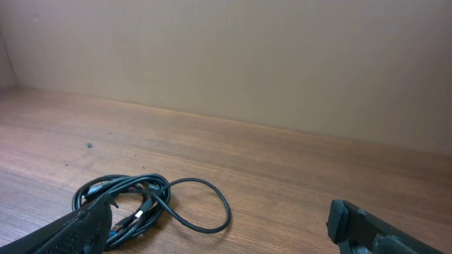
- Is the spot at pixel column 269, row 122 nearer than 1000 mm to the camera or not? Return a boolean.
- true
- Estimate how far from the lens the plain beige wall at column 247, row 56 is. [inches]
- Estimated at 22.9 in.
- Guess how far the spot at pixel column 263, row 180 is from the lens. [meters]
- It's 0.414 m away.
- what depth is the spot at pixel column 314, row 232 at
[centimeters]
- The spot at pixel column 314, row 232 sits about 31.7 cm away.
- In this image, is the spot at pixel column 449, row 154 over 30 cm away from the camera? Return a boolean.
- true
